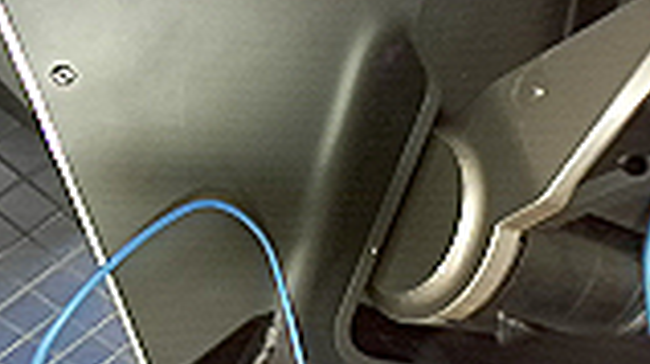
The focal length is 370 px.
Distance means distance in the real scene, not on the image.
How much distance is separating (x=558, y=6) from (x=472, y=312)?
1.043 feet

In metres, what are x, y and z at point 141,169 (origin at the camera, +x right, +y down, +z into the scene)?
(-0.097, -0.006, 0.193)

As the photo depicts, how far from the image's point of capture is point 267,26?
0.211m

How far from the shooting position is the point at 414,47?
0.727ft

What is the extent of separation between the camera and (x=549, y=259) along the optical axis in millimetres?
189

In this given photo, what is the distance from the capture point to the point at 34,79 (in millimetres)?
171

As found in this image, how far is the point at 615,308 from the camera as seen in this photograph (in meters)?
0.218

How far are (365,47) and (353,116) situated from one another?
0.045 metres

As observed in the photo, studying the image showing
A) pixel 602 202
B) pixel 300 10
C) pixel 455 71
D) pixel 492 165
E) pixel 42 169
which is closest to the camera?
pixel 602 202

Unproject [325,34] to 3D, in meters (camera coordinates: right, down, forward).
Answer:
(0.000, -0.090, 0.224)

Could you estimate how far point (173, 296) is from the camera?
20.6 centimetres

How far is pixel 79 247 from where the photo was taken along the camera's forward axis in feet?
1.578

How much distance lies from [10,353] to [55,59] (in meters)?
0.513

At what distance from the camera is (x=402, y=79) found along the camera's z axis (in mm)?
219

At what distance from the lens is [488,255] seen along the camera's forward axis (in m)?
0.170

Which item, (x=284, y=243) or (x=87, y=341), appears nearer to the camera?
(x=284, y=243)

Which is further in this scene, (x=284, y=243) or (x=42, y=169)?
(x=42, y=169)

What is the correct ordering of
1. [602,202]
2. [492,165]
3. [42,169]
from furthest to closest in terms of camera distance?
[42,169] → [492,165] → [602,202]

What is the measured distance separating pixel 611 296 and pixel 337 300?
162mm

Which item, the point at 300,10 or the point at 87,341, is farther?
the point at 87,341

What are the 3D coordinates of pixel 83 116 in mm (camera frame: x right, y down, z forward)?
(-119, -32, 180)

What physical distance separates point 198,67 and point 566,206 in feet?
0.634

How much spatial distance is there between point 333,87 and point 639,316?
245mm
